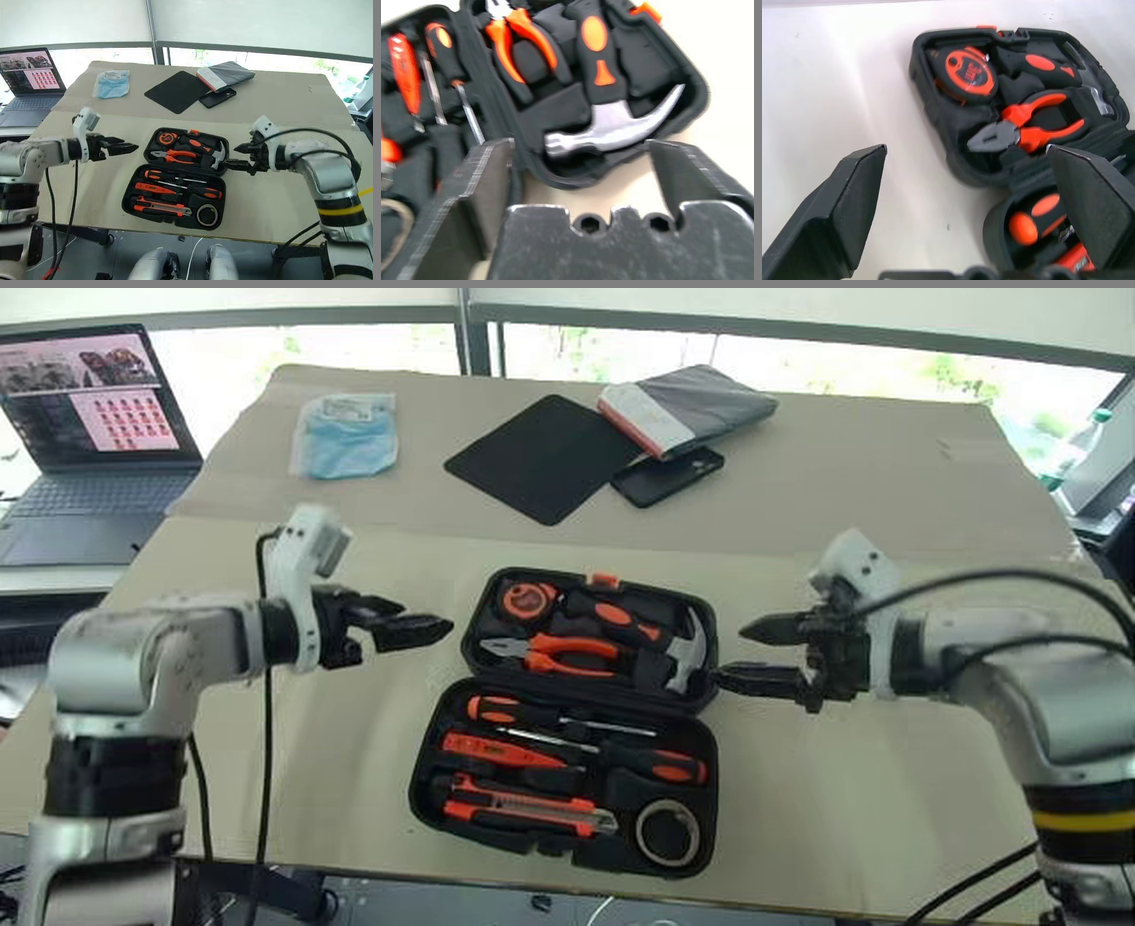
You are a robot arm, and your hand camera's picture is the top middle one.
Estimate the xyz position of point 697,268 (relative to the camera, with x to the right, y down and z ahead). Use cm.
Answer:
(2.3, 2.3, 4.0)

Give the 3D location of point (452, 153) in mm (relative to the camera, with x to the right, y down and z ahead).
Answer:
(-88, 13, 179)

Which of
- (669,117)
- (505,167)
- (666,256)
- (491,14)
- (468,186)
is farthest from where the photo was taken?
(491,14)

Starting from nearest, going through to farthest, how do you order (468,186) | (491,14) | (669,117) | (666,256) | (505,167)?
(666,256) → (468,186) → (505,167) → (669,117) → (491,14)

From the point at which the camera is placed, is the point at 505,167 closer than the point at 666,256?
No

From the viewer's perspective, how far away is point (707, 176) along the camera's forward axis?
0.210 ft

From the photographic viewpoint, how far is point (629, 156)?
0.519ft

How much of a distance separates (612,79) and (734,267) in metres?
0.15

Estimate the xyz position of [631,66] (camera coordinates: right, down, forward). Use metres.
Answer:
(0.050, -0.054, 0.178)

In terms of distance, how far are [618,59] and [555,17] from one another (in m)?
0.07

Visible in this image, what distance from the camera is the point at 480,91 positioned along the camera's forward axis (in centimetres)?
18.9

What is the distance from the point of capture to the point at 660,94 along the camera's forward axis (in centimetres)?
17.5

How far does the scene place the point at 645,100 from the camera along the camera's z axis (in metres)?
0.17

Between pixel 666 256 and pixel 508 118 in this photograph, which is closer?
pixel 666 256

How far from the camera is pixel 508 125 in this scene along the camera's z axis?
17.2 cm

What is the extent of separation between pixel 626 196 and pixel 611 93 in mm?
75

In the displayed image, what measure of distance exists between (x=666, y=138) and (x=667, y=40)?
8.0cm

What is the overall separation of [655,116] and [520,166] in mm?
101

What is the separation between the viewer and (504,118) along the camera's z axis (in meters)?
0.17

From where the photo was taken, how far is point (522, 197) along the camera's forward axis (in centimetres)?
16.8

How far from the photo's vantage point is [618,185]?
17.0 centimetres

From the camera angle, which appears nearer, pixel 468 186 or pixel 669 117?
pixel 468 186

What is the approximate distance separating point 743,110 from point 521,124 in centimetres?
17.1
